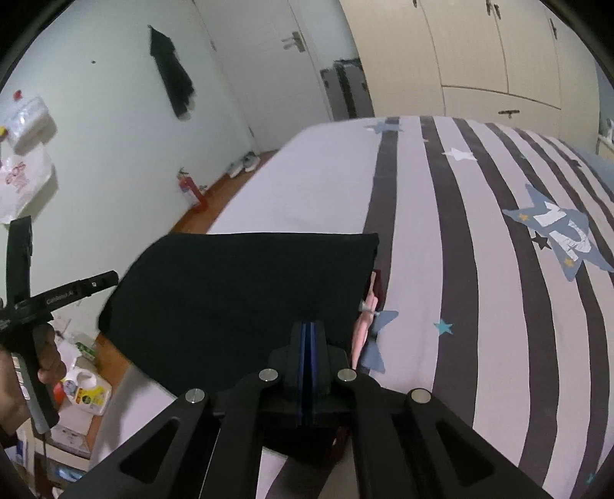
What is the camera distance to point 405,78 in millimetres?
866

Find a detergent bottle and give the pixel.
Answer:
[86, 392]

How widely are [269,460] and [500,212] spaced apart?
0.41m

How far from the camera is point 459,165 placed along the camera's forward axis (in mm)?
350

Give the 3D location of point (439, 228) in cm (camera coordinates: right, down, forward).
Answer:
(17.0, -4.3, 27.2)

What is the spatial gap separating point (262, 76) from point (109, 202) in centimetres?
150.3

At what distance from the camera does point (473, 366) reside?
156 mm

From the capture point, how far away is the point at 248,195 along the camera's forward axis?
0.49 m

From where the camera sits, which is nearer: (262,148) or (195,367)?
(195,367)

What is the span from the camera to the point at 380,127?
21.90 inches

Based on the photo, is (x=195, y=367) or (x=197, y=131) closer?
(x=195, y=367)

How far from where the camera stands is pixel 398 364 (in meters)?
0.18

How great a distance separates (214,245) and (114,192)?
1472mm

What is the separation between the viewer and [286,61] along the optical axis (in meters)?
1.33

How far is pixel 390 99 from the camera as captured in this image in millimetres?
988

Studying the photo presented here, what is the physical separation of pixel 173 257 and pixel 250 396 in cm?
23.9

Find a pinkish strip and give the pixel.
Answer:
(365, 326)

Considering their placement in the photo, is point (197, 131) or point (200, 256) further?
point (197, 131)

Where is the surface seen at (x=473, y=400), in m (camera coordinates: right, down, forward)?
(0.138, 0.116, 0.136)
